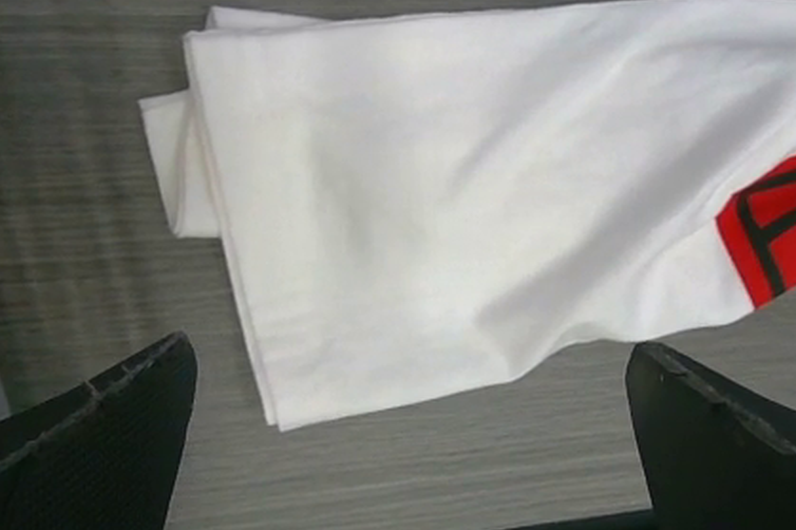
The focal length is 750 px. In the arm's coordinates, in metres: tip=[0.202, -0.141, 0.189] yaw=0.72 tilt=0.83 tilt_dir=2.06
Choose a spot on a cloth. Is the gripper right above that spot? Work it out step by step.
Cloth: pixel (447, 198)
Spot straight below the gripper: (323, 281)
Gap right in the picture ≈ 0.053 m
Gap up in the picture ≈ 0.035 m
Picture right, in the arm's axes = (cos(yaw), sin(yaw)) = (cos(0.72), sin(0.72)) = (0.752, 0.659)
Picture up, in the arm's axes = (-sin(yaw), cos(yaw)) = (-0.659, 0.752)
Move = gap right × picture right + gap up × picture up = 0.053 × (0.752, 0.659) + 0.035 × (-0.659, 0.752) = (0.017, 0.061) m
Goal = tip + move = (0.202, -0.141) + (0.017, 0.061) = (0.219, -0.080) m
Length of the move = √(0.017² + 0.061²) = 0.063 m
Lined up (within 0.02 m)? 0.063 ≥ 0.02, so no
